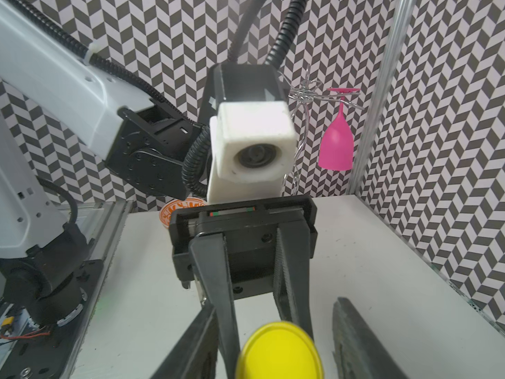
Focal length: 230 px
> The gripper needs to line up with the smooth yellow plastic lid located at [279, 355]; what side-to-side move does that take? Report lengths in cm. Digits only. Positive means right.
0.3
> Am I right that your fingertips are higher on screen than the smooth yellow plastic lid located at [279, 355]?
yes
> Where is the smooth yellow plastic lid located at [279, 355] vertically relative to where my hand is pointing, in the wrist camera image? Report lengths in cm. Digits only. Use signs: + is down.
0.8
